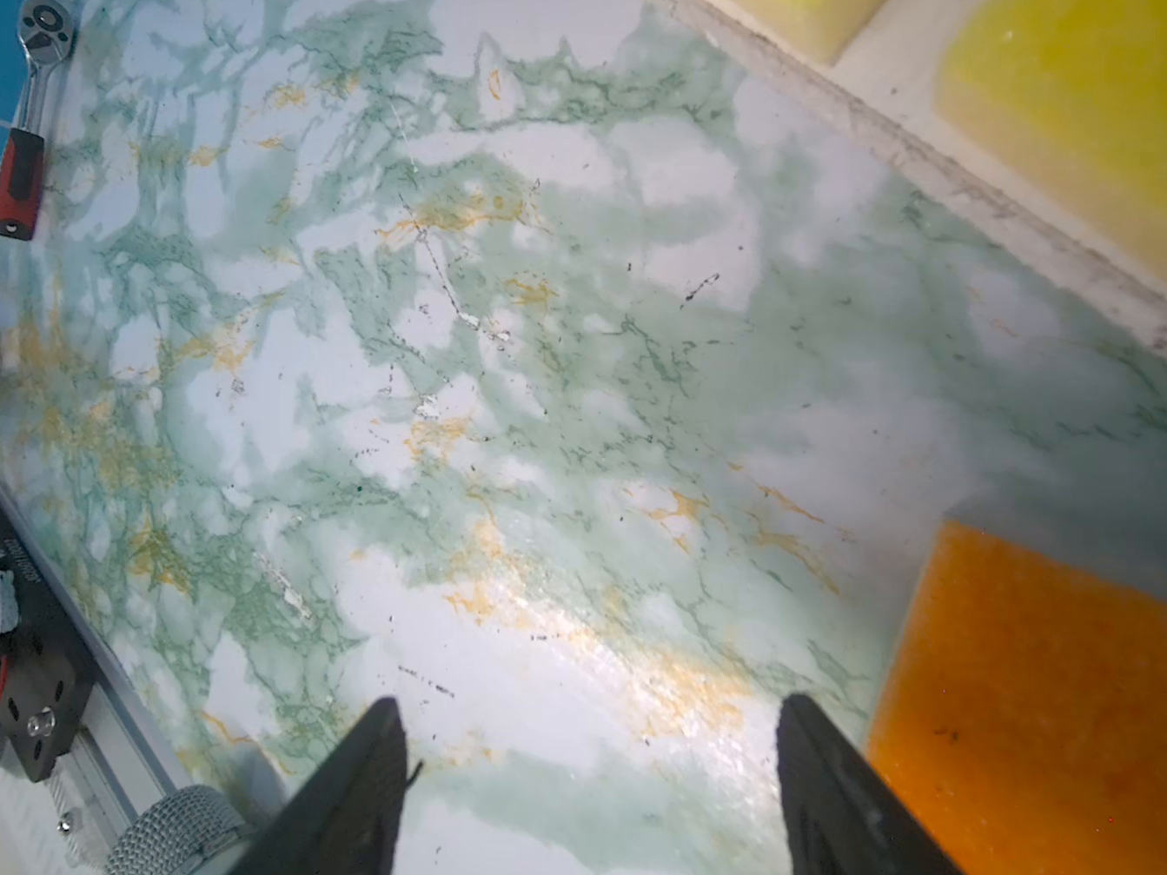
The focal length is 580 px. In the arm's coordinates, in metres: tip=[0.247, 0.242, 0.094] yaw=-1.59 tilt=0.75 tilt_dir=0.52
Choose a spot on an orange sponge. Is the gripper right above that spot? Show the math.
Orange sponge: at (1118, 751)
Going straight down, the gripper lands at: (709, 621)
Offset right in the picture ≈ 0.084 m
Offset up in the picture ≈ -0.012 m
Picture right, in the arm's axes = (cos(yaw), sin(yaw)) = (cos(-1.59), sin(-1.59)) = (-0.019, -1.000)
Picture up, in the arm's axes = (-sin(yaw), cos(yaw)) = (1.000, -0.019)
Move = offset right × picture right + offset up × picture up = 0.084 × (-0.019, -1.000) + (-0.012) × (1.000, -0.019) = (-0.014, -0.084) m
Goal = tip + move = (0.247, 0.242) + (-0.014, -0.084) = (0.233, 0.158) m
Distance to move = √((-0.014)² + (-0.084)²) = 0.085 m
Lined up (within 0.02 m)? 0.085 ≥ 0.02, so no
